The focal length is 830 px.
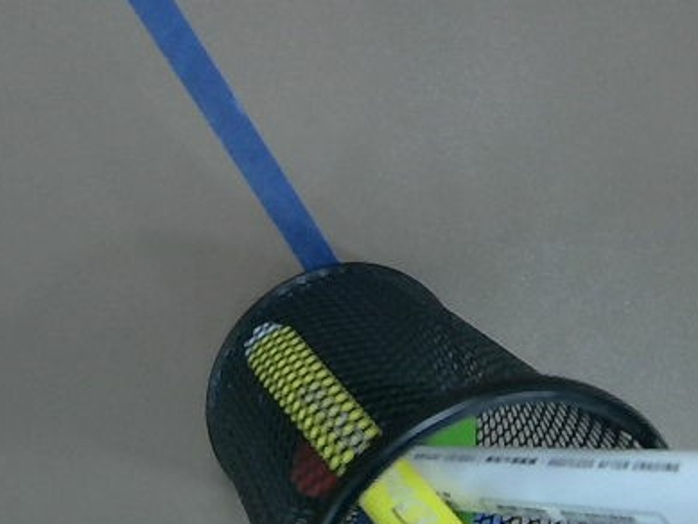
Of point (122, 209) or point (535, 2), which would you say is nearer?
point (122, 209)

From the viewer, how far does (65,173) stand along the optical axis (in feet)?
0.69

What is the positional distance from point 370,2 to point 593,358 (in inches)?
5.62

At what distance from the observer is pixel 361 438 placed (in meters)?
0.18

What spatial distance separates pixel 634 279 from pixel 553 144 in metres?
0.06

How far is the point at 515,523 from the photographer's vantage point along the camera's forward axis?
225 mm

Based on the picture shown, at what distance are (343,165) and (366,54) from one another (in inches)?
1.25

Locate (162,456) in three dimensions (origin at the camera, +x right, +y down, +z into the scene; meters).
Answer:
(-0.054, 0.056, 0.240)

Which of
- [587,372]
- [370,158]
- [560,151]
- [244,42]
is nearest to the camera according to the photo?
[244,42]

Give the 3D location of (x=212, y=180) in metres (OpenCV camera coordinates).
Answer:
(-0.037, -0.022, 0.224)

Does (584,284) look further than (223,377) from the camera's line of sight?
Yes

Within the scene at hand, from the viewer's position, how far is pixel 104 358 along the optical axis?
8.92 inches

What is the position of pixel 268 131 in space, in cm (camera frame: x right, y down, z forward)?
(-2.2, -3.6, 22.6)

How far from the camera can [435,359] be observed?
19.9 cm

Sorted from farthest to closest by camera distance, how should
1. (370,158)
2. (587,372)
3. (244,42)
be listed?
(587,372) → (370,158) → (244,42)

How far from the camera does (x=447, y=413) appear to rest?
0.17 meters

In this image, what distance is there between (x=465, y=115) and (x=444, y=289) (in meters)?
0.05

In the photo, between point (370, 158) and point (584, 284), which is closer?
point (370, 158)

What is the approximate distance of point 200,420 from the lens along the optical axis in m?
0.24

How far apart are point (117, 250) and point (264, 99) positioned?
0.06 m

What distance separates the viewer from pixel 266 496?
19.7cm

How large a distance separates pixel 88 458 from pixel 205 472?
35mm

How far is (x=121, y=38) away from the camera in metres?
0.20
